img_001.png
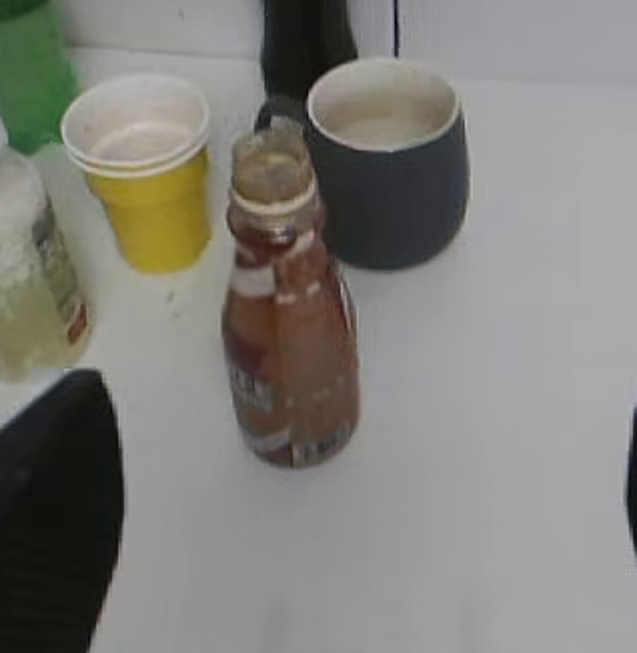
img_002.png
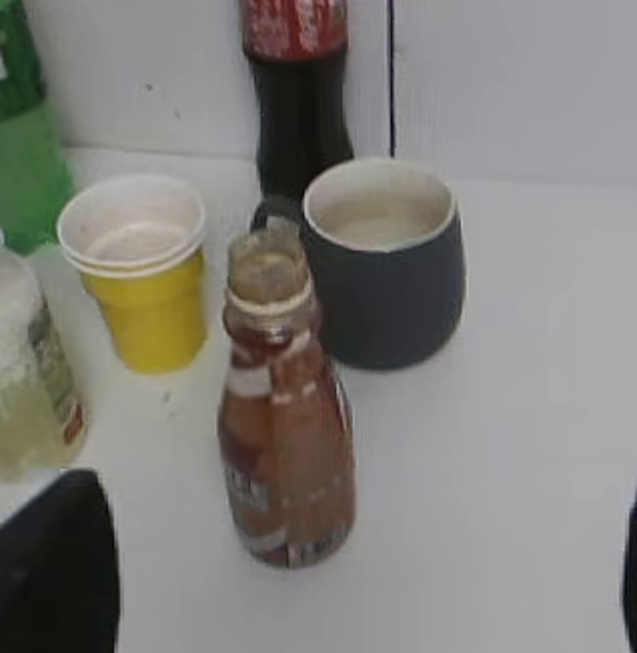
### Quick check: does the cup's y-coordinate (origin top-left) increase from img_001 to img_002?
Yes

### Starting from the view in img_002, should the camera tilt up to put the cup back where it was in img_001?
No

